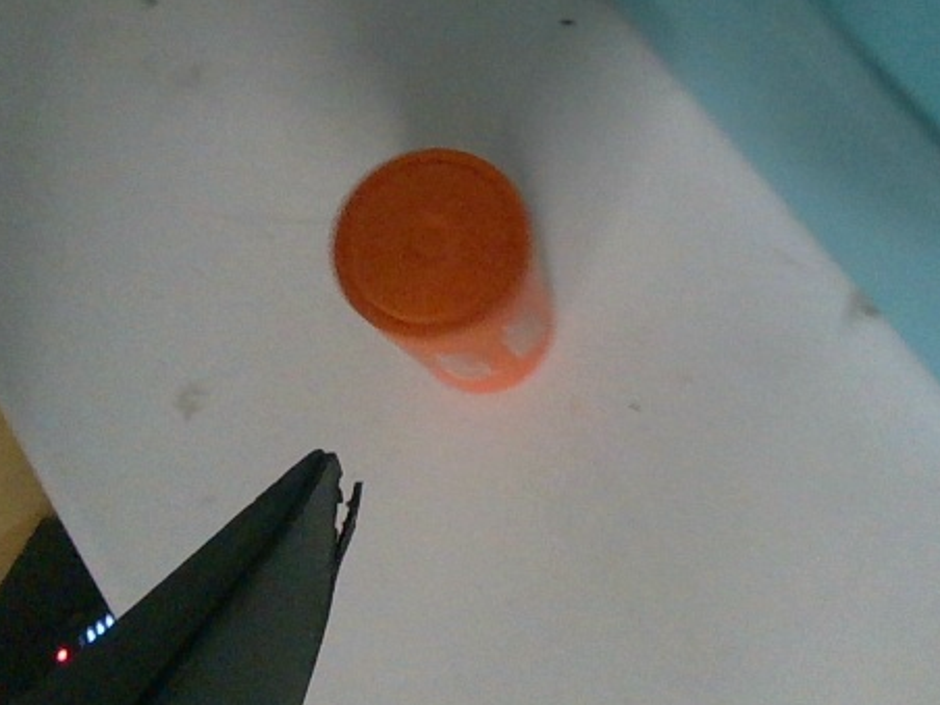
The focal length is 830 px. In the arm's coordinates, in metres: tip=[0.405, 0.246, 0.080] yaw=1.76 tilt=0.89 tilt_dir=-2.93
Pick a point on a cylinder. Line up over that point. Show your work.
Cylinder: pixel (439, 265)
Going straight down, the gripper lands at: (607, 535)
Offset right in the picture ≈ -0.040 m
Offset up in the picture ≈ 0.051 m
Picture right, in the arm's axes = (cos(yaw), sin(yaw)) = (cos(1.76), sin(1.76)) = (-0.188, 0.982)
Picture up, in the arm's axes = (-sin(yaw), cos(yaw)) = (-0.982, -0.188)
Move = offset right · picture right + offset up · picture up = -0.040 · (-0.188, 0.982) + 0.051 · (-0.982, -0.188) = (-0.043, -0.049) m
Goal = tip + move = (0.405, 0.246) + (-0.043, -0.049) = (0.362, 0.197) m
Length of the move = √((-0.043)² + (-0.049)²) = 0.065 m
Lined up already (within 0.02 m)? 0.065 ≥ 0.02, so no
